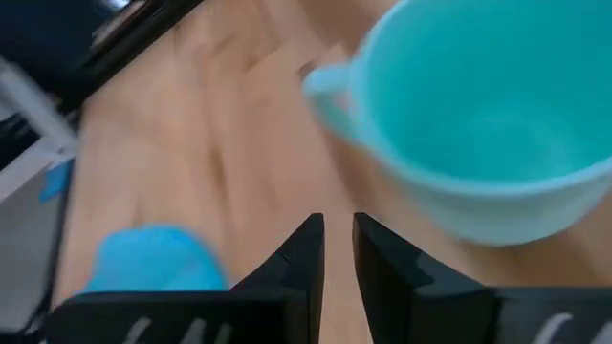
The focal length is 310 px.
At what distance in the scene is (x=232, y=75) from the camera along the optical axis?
0.313 meters

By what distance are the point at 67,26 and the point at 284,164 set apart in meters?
0.517

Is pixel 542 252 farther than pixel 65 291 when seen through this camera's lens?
No

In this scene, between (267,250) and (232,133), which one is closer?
(267,250)

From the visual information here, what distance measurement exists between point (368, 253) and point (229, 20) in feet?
1.175

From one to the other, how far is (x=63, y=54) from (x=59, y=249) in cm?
30.6

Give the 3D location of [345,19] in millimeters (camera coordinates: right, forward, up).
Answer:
(30, 266, 132)

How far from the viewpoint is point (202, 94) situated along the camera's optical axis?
1.069ft

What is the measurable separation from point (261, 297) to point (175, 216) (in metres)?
0.263

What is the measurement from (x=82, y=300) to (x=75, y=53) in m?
0.608

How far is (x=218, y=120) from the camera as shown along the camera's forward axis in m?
0.295

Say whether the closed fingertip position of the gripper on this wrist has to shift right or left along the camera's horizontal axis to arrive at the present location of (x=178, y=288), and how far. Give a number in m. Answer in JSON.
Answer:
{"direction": "left", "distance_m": 0.103}

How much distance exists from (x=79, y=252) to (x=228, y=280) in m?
0.209

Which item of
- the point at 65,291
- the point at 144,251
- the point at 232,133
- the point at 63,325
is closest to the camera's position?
the point at 63,325

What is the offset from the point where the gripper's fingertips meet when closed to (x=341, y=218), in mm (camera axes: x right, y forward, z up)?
(9, 87, -10)

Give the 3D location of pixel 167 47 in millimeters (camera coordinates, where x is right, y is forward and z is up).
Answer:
(-191, 409, 167)

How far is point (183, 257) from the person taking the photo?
231mm

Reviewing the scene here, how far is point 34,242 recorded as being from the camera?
37.1 centimetres

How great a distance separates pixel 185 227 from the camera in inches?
10.19

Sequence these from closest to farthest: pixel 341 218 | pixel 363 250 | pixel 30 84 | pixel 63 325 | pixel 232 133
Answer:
pixel 63 325, pixel 363 250, pixel 341 218, pixel 232 133, pixel 30 84

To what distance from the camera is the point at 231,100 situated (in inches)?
11.67

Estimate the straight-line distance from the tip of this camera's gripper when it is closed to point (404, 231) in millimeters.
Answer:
79

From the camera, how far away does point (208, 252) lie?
23.0 centimetres

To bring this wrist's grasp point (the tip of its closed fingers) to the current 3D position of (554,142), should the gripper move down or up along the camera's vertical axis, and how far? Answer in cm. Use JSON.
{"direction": "up", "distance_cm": 3.4}

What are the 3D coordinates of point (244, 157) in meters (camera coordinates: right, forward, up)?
(-0.056, 0.259, 0.013)

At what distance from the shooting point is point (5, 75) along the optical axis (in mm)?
395

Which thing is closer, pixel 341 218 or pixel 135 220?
pixel 341 218
